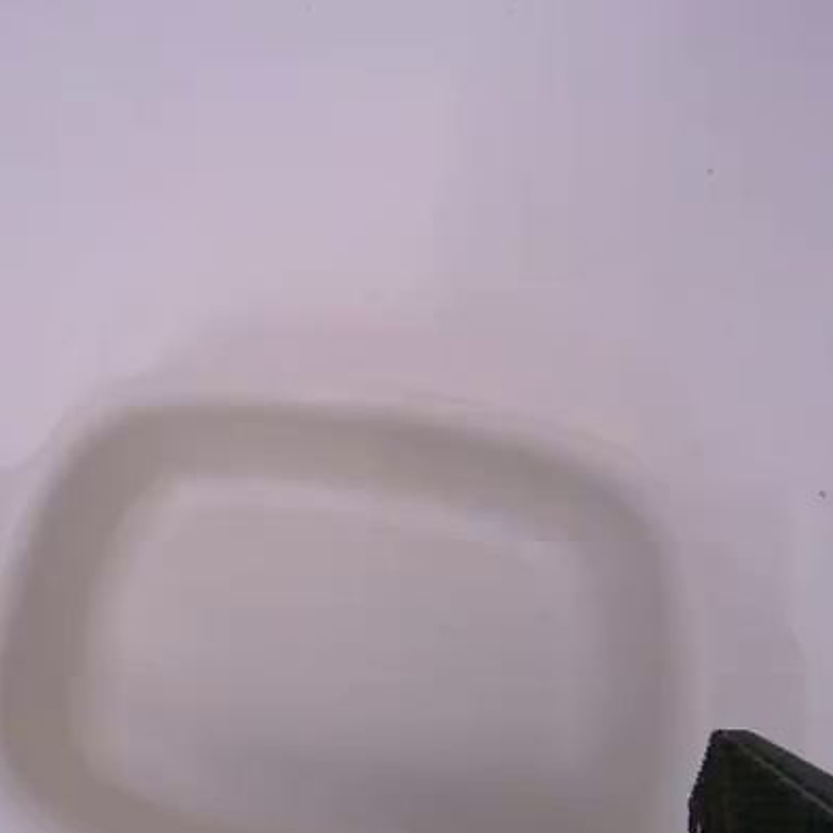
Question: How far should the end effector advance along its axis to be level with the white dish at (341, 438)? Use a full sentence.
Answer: Moving straight along its axis, the tool tip reaches the level of the white dish at (341, 438) after 16.8 centimeters.

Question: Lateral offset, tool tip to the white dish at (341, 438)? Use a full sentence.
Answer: Centering the tool tip on the white dish at (341, 438) calls for a sideways translation of 1.1 centimeters right.

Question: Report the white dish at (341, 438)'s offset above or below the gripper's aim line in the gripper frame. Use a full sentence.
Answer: The up/down move of the end effector in its own frame that lines it up with the white dish at (341, 438) is 2.7 centimeters down.

